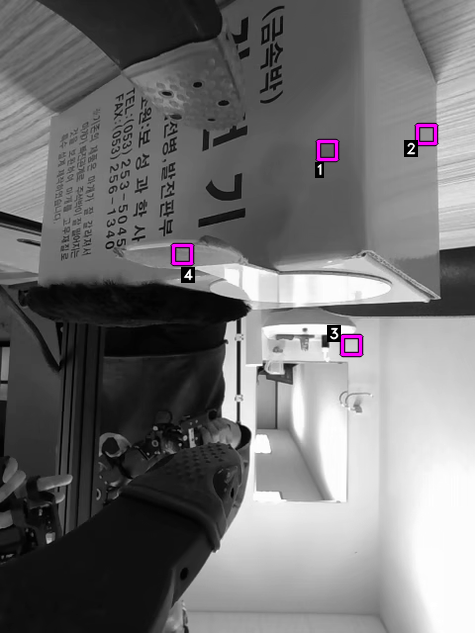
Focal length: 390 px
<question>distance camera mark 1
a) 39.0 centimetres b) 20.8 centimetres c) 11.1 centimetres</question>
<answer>c)</answer>
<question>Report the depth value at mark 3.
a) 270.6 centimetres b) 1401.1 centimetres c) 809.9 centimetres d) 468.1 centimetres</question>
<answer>a)</answer>
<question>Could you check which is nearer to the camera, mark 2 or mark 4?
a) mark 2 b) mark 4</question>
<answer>b)</answer>
